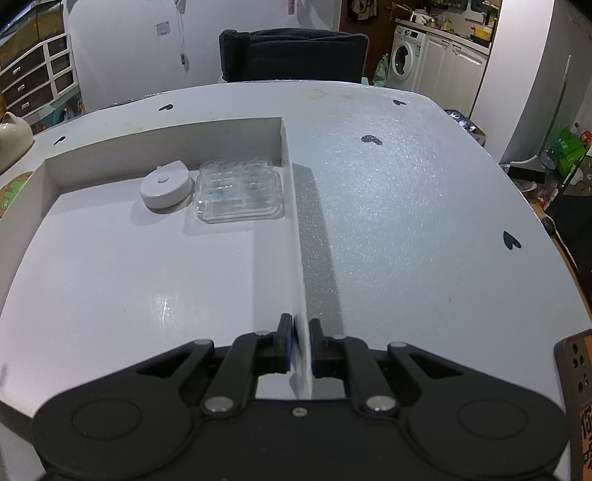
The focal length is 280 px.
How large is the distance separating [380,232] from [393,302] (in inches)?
2.59

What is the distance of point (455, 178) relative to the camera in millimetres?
284

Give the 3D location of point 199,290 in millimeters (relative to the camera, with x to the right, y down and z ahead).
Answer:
(-70, 23, 181)

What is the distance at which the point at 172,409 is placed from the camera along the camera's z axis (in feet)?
0.157

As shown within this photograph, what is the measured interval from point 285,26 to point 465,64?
135.9 centimetres

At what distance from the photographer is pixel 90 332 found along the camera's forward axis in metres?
0.151

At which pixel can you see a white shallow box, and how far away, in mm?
(166,137), 240 mm

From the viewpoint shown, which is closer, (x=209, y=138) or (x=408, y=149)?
(x=209, y=138)

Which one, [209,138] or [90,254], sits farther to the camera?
[209,138]

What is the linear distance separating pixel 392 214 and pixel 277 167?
4.80 inches

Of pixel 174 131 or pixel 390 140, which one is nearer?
pixel 174 131

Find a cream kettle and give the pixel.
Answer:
(12, 134)

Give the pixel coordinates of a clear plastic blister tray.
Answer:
(240, 188)

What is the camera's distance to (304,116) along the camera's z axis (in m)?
0.354

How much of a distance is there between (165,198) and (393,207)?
0.677 ft

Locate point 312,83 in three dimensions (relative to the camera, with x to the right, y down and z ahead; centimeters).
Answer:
(2.2, -33.2, 45.3)

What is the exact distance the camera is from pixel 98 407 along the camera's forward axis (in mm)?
42

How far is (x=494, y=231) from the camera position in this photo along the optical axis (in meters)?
0.234

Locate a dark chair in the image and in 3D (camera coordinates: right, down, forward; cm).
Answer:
(292, 55), at (-2.1, -48.2, 53.2)

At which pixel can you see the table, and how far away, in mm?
[407,185], 267 mm

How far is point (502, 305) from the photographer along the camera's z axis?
7.15 inches

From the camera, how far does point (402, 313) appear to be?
178 millimetres

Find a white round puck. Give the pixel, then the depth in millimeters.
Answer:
(166,185), 223 millimeters
